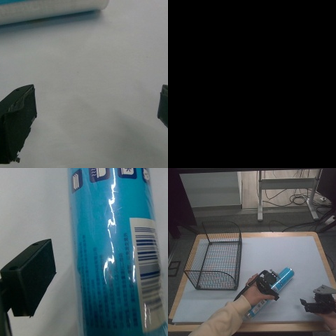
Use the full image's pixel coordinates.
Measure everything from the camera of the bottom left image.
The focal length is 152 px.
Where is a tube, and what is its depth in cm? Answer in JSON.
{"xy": [116, 252], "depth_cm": 8.0}
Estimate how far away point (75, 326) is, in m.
0.138
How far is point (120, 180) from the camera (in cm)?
8.6
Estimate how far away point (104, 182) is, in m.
0.086
